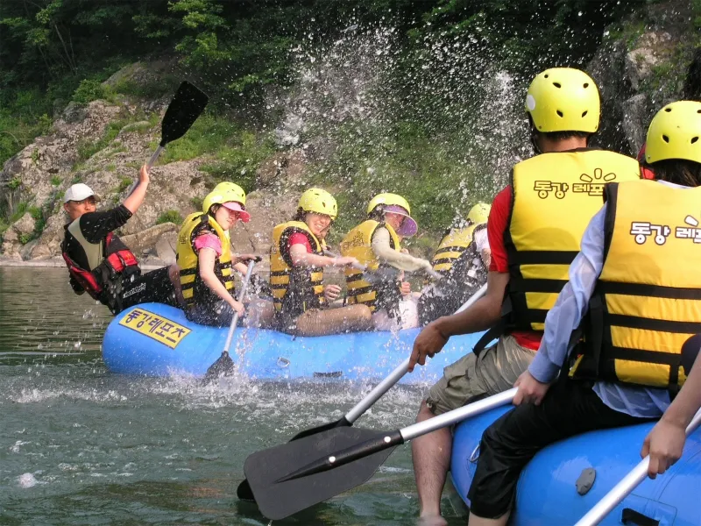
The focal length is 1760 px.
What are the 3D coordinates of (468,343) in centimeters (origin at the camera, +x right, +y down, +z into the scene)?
(94, 64, 1405)

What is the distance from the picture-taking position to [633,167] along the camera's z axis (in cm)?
651

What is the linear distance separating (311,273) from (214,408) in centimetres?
271

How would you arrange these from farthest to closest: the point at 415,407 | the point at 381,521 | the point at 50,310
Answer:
the point at 50,310, the point at 415,407, the point at 381,521

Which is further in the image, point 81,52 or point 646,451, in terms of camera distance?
point 81,52

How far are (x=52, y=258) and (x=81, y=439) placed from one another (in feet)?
122

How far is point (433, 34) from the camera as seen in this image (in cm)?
4547

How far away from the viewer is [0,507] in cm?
793

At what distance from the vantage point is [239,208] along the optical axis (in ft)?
50.2

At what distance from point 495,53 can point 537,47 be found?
1.39 meters

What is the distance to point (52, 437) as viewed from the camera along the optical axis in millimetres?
10320

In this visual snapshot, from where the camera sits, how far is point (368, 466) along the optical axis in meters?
6.88

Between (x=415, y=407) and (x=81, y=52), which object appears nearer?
(x=415, y=407)

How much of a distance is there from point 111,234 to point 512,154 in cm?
2590

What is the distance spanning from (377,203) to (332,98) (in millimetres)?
34644

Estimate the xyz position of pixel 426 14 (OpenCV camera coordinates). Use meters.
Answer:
(1.95, -6.38, 45.19)

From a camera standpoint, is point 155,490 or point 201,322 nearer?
point 155,490

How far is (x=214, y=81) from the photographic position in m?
56.0

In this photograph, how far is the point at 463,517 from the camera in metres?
7.56

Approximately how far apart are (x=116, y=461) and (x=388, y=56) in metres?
40.2

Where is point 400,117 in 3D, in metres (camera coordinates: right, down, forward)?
(1.30, -3.80, 46.12)

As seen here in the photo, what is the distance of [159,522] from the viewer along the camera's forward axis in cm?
760

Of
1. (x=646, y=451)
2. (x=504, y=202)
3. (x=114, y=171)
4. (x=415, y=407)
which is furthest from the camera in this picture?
(x=114, y=171)
